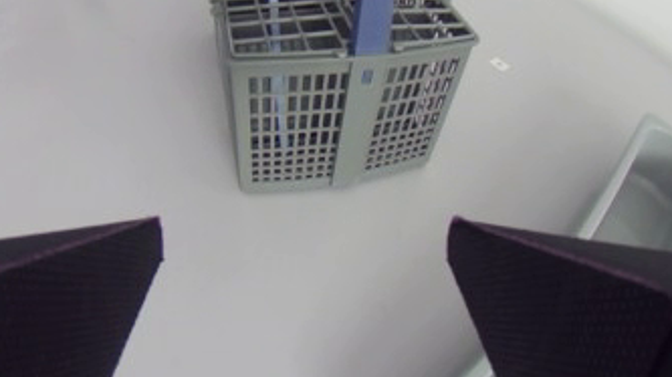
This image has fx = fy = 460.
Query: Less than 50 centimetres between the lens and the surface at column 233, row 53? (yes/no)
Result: yes
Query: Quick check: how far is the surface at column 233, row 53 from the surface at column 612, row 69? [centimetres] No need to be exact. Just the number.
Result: 46
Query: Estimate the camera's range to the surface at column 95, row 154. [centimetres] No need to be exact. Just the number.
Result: 32
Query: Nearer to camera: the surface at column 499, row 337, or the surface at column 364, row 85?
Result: surface at column 499, row 337
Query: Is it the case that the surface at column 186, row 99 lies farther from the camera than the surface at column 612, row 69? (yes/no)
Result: no
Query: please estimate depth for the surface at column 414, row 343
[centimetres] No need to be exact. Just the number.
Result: 26
